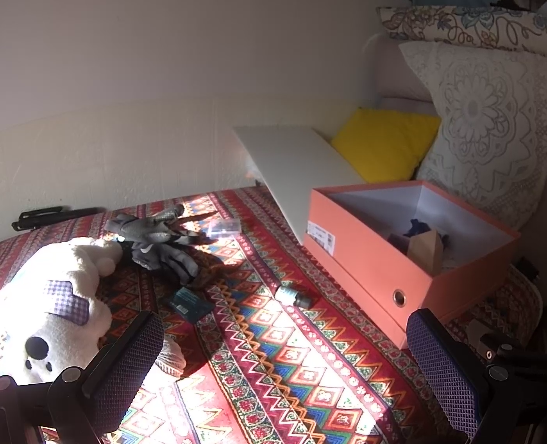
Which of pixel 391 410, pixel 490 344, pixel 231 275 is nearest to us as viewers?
pixel 490 344

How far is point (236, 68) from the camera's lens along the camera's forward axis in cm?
78.7

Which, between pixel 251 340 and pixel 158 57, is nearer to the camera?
pixel 251 340

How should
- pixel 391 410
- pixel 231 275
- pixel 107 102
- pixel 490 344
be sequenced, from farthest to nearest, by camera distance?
pixel 107 102
pixel 231 275
pixel 391 410
pixel 490 344

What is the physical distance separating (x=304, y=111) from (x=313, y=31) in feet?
1.117

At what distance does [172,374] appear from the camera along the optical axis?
245 millimetres

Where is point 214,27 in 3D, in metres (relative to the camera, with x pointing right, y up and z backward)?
(-0.206, 0.650, -0.690)

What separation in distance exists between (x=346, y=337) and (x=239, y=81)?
0.837 meters

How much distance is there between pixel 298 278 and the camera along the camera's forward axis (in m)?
0.455

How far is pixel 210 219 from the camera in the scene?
0.645 metres

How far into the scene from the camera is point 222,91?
808 mm

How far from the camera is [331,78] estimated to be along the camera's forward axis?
930 millimetres

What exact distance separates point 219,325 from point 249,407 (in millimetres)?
132

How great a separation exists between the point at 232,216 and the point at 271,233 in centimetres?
13.0

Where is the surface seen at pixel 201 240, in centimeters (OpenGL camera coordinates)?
(-15.8, -4.0, -55.8)

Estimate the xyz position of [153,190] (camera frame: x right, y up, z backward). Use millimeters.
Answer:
(-425, 111, -855)

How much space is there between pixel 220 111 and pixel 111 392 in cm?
90.1

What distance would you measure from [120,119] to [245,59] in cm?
47.0

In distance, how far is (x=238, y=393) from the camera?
0.256m

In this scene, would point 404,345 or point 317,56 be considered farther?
point 317,56

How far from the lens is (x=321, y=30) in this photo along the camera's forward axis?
819 mm

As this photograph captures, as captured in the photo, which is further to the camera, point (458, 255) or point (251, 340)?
point (458, 255)

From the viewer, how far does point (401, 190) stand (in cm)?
57.9
